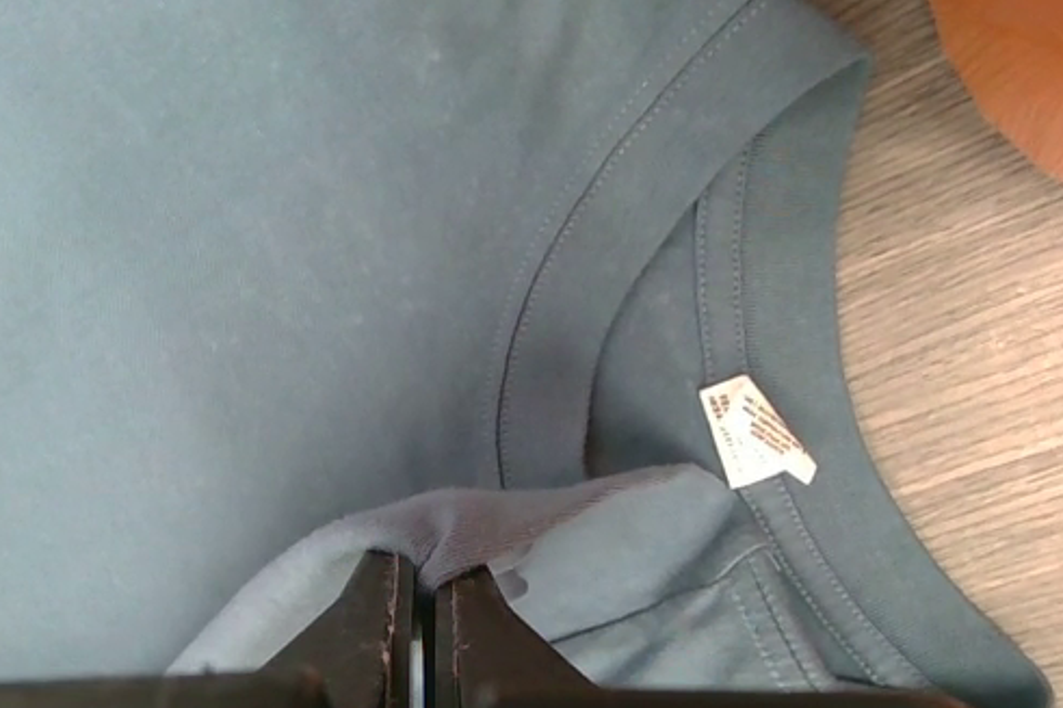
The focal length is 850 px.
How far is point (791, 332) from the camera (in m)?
0.207
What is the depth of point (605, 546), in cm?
21.8
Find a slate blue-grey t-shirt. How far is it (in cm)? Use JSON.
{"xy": [180, 265], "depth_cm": 26.2}
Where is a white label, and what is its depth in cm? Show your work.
Pixel: (758, 449)
Opposite edges: (739, 378), (772, 475)
Size in pixels = √((772 - 739)² + (475 - 378)²) = 102 px
Physical size ≈ 2.6 cm
Depth = focal length · physical size / size in pixels = 850 · 2.6 / 102 = 21.7 cm
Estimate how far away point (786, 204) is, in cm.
20.1
